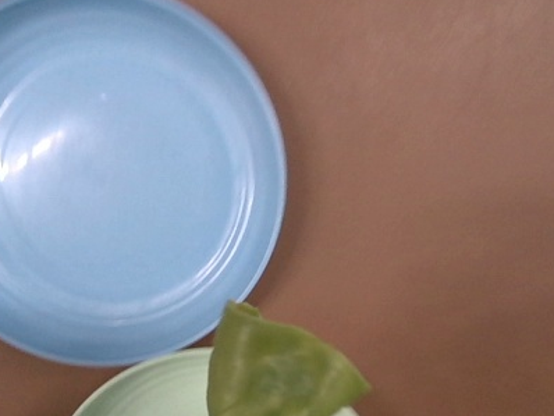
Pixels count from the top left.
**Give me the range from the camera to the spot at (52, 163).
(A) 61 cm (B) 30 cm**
(B) 30 cm

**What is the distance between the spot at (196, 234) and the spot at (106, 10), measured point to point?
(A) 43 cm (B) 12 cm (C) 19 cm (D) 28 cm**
(B) 12 cm

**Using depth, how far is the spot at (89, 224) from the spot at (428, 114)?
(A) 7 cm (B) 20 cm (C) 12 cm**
(B) 20 cm

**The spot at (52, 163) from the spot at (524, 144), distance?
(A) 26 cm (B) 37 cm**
(A) 26 cm

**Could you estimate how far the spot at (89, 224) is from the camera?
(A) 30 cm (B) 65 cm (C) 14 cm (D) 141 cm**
(A) 30 cm

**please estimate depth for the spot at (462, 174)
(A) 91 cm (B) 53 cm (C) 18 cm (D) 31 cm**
(D) 31 cm

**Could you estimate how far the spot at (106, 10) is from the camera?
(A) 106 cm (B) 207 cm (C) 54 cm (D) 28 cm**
(D) 28 cm

